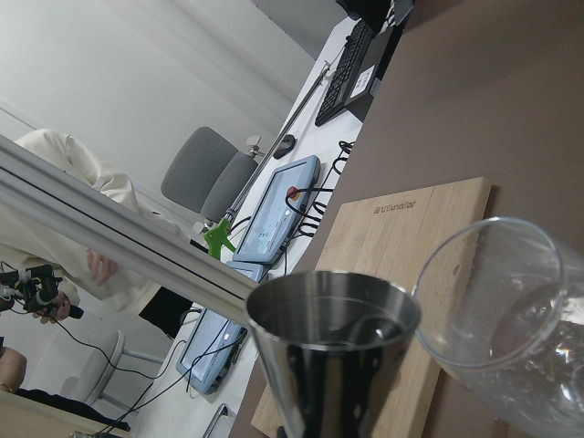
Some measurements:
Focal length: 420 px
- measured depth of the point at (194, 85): 8.4 ft.
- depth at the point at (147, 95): 8.0 ft.
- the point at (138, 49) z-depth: 7.8 ft.
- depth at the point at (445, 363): 0.5 ft.
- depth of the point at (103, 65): 7.5 ft.
